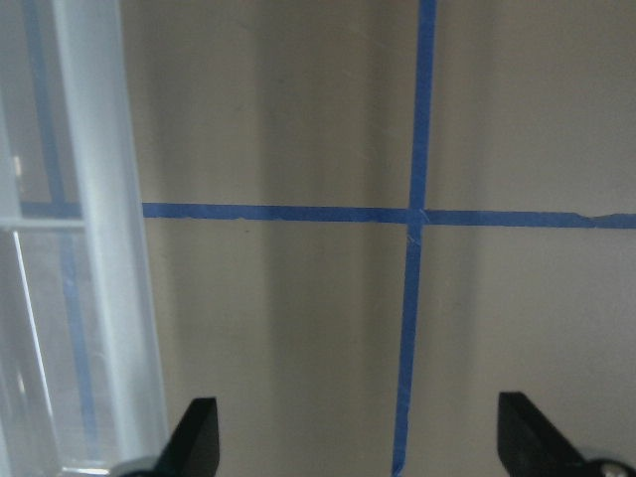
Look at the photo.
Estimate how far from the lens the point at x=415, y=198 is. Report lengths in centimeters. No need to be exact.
30 centimeters
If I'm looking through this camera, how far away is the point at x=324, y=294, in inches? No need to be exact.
13 inches
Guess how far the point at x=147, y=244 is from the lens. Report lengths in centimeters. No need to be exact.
32 centimeters
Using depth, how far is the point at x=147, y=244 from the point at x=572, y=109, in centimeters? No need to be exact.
29 centimeters
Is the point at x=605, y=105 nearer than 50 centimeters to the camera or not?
Yes
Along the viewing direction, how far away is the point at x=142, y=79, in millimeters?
289 millimeters
